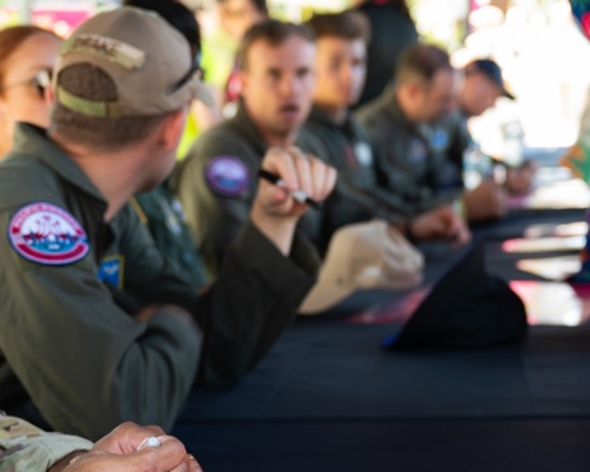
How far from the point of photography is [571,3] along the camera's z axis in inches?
114

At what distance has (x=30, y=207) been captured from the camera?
2285 millimetres

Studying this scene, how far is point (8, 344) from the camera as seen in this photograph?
2.25m

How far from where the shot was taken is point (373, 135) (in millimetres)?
6152

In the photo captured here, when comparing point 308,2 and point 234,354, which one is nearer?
point 234,354

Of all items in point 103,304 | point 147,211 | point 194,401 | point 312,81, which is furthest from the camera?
point 312,81

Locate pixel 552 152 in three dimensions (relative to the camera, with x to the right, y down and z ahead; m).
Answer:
(1.98, -0.64, 11.20)

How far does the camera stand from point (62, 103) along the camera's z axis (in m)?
2.54

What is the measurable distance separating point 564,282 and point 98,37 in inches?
76.1

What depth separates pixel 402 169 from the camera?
620 cm

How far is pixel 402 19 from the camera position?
24.6 feet

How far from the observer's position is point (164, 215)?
346cm

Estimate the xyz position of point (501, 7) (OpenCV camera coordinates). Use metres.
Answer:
(2.28, -2.53, 16.13)

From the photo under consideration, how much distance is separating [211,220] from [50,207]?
1.65m

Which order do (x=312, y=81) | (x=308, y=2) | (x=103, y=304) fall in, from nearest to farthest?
(x=103, y=304) → (x=312, y=81) → (x=308, y=2)

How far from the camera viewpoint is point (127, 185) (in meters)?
2.62

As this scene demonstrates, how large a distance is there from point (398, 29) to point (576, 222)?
212 centimetres

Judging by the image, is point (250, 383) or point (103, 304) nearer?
point (103, 304)

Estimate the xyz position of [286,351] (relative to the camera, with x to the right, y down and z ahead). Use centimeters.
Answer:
(-2, 26, 319)

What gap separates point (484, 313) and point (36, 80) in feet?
3.96

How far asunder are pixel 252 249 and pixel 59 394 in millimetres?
580

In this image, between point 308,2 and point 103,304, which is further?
point 308,2

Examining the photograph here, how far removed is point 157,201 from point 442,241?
6.38 feet
